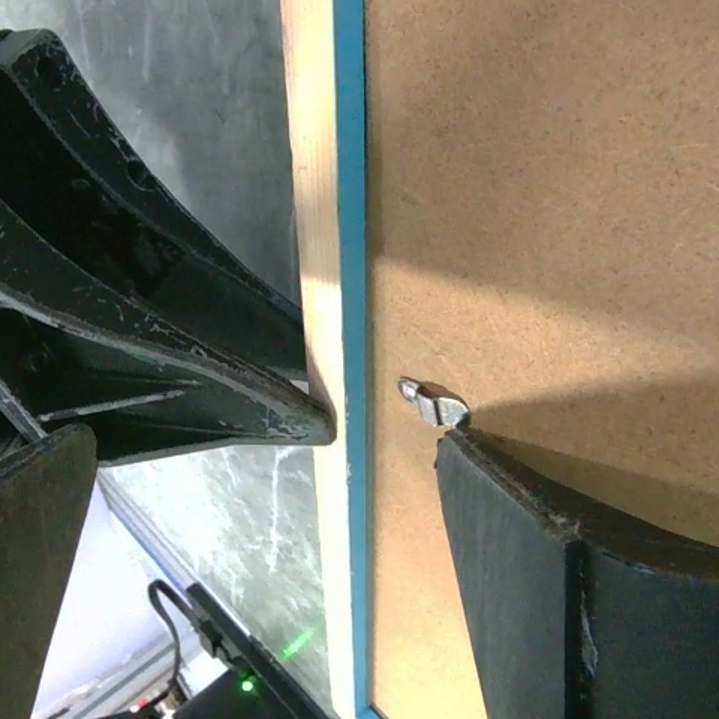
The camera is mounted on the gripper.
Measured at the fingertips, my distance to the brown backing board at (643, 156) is 9.4 cm.
